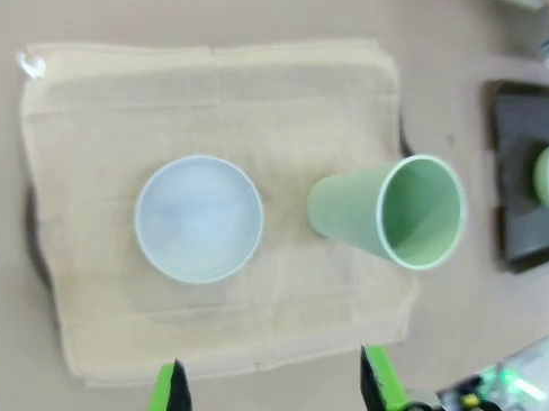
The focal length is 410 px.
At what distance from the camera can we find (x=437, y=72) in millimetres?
563

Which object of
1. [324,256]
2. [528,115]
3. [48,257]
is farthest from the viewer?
[528,115]

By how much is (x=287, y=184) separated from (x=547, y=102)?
55.2 cm

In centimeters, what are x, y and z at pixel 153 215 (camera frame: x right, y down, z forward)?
(-11.8, 0.9, 38.8)

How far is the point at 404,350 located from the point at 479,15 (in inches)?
22.92

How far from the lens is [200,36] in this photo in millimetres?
413

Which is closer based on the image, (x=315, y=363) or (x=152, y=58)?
(x=152, y=58)

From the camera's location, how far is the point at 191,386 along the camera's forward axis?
42.5cm

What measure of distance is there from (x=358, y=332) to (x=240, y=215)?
244 millimetres

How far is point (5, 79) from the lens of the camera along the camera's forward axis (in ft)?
1.08

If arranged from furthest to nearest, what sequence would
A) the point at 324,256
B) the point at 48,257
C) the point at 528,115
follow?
the point at 528,115 > the point at 324,256 > the point at 48,257

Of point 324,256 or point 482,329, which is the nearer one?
point 324,256

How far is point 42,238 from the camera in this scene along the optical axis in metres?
0.35

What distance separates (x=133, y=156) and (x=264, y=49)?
19.2cm

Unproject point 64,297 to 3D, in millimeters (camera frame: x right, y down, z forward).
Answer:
(-207, 90, 360)

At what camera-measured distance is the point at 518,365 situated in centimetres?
78.7

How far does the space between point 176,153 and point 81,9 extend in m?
0.19

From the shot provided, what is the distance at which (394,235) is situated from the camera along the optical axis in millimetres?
383

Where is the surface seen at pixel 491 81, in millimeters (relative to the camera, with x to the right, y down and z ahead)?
(380, -218, 624)

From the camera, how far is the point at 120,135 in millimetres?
377

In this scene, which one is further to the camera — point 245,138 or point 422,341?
point 422,341

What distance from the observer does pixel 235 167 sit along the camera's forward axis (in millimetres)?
403

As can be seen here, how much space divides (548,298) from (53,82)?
3.159 ft
